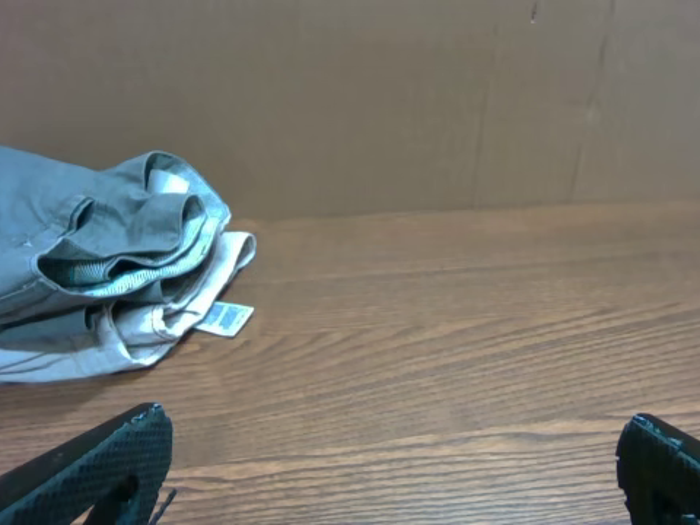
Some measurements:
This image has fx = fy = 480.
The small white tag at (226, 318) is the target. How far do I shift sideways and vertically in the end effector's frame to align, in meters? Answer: Left by 0.148 m, then down by 0.150 m.
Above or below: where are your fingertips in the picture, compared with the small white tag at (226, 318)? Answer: Below.
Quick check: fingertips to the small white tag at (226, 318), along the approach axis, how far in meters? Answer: 0.275 m.
